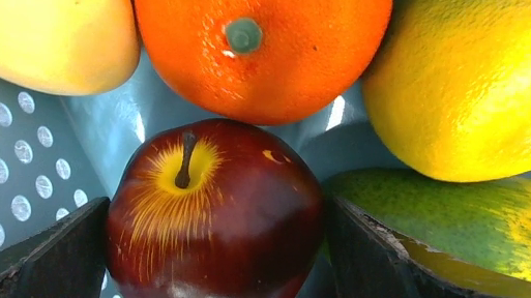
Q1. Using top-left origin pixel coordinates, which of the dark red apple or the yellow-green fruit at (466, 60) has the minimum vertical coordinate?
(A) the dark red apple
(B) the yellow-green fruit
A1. B

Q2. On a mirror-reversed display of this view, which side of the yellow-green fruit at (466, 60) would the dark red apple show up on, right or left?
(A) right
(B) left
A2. A

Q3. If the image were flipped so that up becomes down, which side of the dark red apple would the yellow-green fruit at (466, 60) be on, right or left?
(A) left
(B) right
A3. B

